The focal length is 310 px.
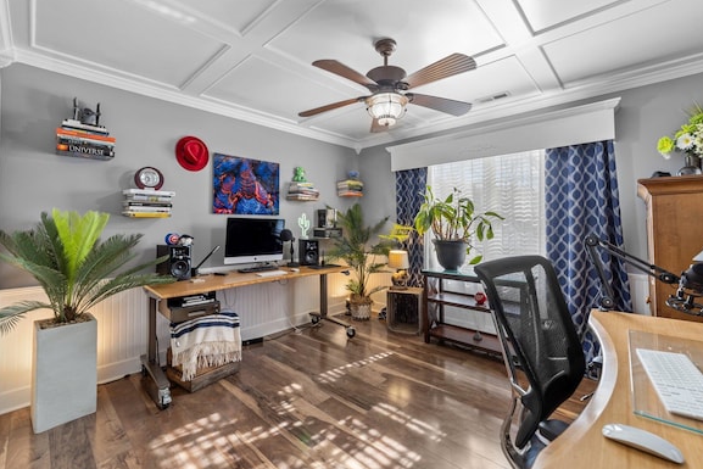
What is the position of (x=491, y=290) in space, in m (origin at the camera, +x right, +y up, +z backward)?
(0.45, -0.18, -1.02)

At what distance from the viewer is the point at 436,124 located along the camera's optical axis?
12.2 feet

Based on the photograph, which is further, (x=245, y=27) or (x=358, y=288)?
(x=358, y=288)

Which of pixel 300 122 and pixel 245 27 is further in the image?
pixel 300 122

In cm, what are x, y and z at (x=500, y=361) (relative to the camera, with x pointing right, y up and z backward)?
(132, -113, -282)

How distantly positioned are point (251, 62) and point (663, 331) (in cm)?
288

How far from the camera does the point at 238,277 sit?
9.43 ft

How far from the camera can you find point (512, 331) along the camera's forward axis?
3.33 feet

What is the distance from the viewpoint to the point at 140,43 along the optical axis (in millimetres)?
2105

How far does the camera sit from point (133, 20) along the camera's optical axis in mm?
1871

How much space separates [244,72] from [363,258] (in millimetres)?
2491

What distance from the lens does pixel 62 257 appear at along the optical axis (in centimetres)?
191

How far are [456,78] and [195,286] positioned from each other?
8.88ft

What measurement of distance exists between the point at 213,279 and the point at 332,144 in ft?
7.98

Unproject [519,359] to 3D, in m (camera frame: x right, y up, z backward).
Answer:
(0.54, -0.40, -1.02)

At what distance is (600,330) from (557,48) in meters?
1.95

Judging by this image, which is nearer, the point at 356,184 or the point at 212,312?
the point at 212,312

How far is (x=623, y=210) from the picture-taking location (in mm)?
2684

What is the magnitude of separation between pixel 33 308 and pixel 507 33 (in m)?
3.40

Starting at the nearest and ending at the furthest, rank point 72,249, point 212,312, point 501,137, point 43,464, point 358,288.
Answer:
point 43,464 < point 72,249 < point 212,312 < point 501,137 < point 358,288

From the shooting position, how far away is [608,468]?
589mm

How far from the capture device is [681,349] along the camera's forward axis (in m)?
1.13

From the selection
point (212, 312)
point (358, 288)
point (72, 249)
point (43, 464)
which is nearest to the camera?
point (43, 464)
